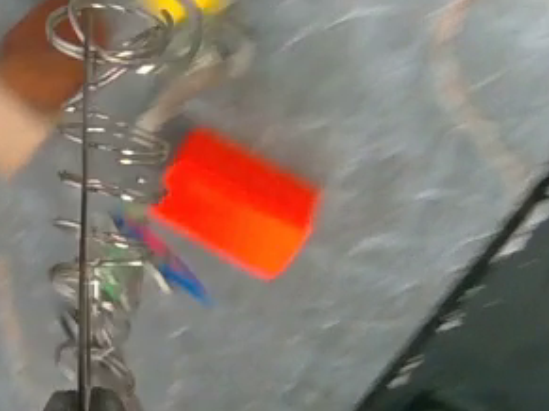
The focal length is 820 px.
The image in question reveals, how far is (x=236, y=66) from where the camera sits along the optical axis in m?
0.28

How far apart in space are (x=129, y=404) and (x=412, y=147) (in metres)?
0.18

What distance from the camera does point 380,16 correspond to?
25.8 cm

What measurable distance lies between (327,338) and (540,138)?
11.0 centimetres

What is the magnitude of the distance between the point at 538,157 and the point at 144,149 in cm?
12.6

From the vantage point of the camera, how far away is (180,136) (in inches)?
11.52

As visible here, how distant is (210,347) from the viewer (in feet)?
1.14

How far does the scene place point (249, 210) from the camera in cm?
27.4

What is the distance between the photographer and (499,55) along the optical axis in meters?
0.26

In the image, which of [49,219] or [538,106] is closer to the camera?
[538,106]

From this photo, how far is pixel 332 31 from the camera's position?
263 mm

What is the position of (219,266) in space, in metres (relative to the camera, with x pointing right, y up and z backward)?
(-0.022, -0.024, -0.321)

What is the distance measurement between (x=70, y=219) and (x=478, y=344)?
161 mm

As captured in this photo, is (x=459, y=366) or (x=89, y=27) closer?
(x=89, y=27)

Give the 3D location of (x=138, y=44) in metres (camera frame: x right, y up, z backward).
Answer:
(-0.045, 0.052, -0.269)

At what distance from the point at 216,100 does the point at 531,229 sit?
0.11 m

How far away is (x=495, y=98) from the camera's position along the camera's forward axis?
0.871ft

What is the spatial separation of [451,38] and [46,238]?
173mm

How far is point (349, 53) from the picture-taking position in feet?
0.87

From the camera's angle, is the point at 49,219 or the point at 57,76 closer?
the point at 57,76

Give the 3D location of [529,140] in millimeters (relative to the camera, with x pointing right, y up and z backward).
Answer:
(74, 18, -272)
